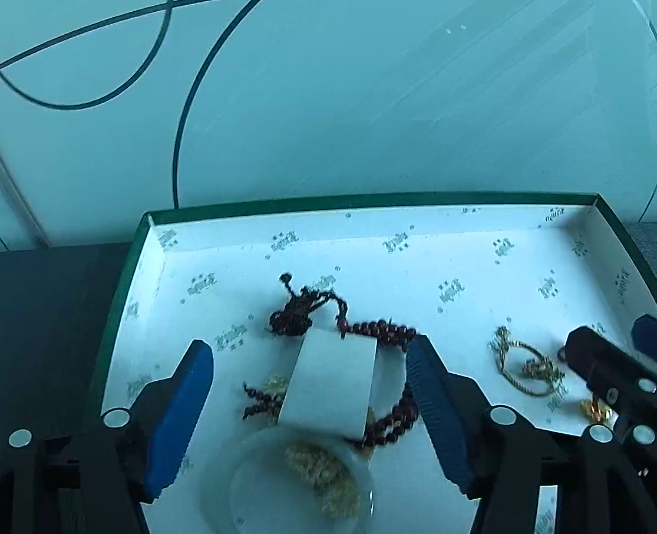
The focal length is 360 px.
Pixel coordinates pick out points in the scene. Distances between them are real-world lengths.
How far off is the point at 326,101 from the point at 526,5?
148mm

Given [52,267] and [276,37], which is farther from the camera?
[52,267]

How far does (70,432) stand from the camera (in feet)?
0.47

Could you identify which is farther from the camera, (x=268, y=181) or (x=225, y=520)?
(x=268, y=181)

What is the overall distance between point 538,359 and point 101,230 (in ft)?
1.12

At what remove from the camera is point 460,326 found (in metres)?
0.19

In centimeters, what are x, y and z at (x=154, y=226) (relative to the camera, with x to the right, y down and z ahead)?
(-10.9, -2.5, 20.6)

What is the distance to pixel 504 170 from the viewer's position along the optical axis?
0.25 meters

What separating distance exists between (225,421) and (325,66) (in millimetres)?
201

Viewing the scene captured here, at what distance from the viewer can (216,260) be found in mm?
220

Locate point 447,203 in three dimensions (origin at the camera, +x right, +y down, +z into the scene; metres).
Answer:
(0.076, -0.040, 0.218)

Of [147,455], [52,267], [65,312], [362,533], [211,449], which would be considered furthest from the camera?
[52,267]

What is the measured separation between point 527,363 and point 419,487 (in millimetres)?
91

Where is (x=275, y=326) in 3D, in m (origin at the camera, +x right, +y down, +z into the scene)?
(-0.027, 0.031, 0.180)

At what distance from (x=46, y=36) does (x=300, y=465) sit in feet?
0.92

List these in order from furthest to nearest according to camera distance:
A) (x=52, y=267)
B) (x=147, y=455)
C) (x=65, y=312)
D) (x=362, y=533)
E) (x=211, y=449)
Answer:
(x=52, y=267) → (x=65, y=312) → (x=211, y=449) → (x=362, y=533) → (x=147, y=455)

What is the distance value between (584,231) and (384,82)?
0.20 m

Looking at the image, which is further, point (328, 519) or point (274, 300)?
point (274, 300)

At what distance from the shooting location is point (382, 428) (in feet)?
0.46

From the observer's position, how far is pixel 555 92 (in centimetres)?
20.1

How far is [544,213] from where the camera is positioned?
0.23m

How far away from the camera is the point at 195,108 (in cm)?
20.1

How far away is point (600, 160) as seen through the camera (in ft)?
0.81
